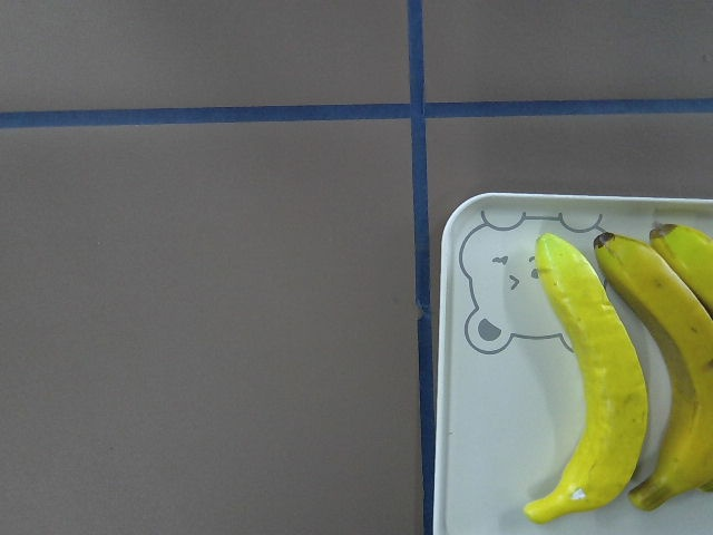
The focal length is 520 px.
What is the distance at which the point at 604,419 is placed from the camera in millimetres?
346

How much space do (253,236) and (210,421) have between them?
0.424ft

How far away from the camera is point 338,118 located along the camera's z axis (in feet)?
1.137

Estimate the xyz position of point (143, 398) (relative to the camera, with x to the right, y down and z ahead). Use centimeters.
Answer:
(-14.4, 8.6, 34.8)

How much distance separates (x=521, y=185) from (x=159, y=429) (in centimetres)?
29.8

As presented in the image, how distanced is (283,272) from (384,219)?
3.06 inches

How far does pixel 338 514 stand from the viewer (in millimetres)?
361

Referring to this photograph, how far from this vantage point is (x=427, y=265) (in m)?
0.357

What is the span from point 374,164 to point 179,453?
0.236 meters

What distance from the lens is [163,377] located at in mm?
348

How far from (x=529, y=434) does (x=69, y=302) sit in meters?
0.327

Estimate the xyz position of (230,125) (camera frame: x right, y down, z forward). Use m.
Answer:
(-0.084, -0.096, 0.342)

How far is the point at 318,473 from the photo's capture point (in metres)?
0.359

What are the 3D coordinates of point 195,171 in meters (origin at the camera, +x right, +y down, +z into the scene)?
(-0.107, -0.066, 0.342)

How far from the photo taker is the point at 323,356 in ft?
1.164

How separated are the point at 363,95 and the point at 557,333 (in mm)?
214

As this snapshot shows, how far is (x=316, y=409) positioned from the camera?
35.7 cm

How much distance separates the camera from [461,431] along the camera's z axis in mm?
362
